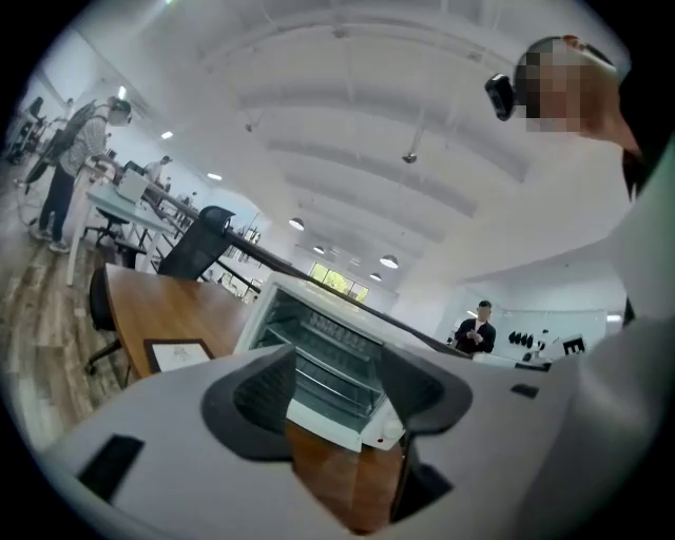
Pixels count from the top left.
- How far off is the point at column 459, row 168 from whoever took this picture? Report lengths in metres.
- Around 2.045 m
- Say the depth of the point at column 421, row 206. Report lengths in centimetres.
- Around 346.6 cm
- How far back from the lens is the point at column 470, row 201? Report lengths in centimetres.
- Around 252.8 cm
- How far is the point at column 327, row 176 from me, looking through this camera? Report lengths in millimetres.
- Around 4186 mm
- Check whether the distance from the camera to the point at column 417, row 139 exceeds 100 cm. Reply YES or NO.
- YES
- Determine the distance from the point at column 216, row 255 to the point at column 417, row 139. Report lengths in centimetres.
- Around 306.2 cm
